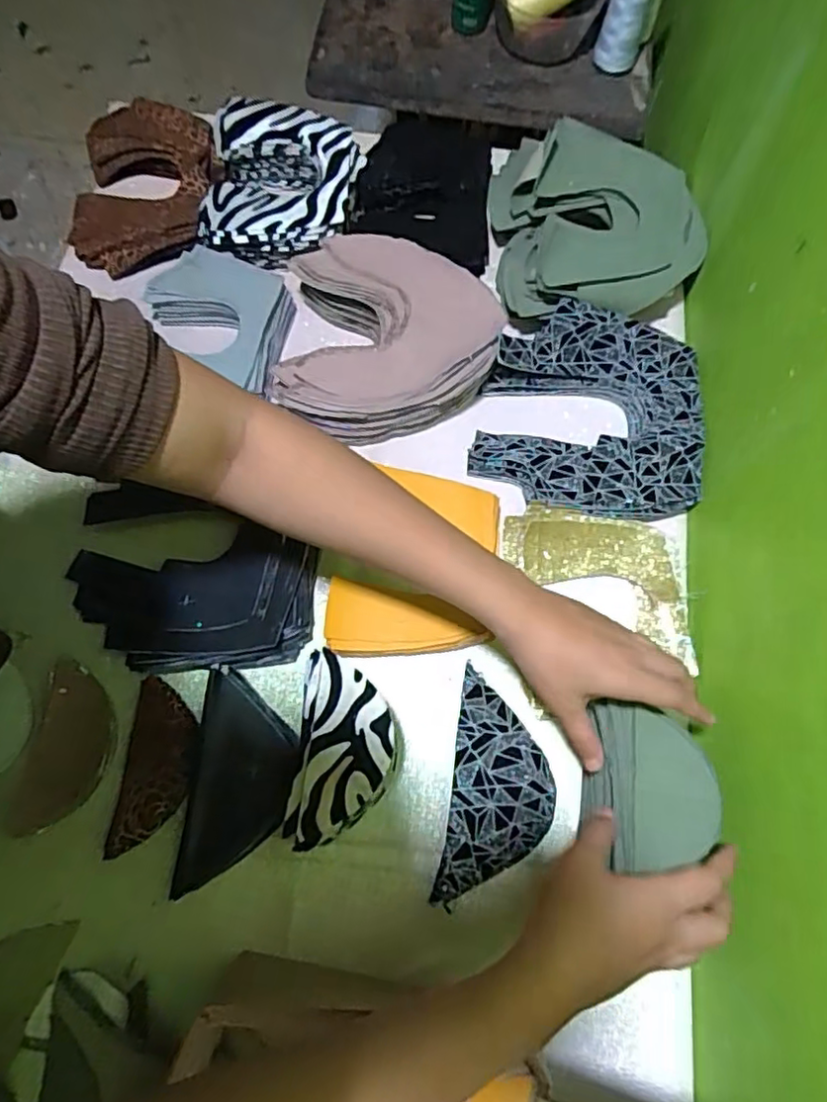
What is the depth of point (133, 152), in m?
0.603
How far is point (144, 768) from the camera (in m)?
0.445
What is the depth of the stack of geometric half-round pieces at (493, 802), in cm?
45.3
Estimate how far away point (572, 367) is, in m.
0.528
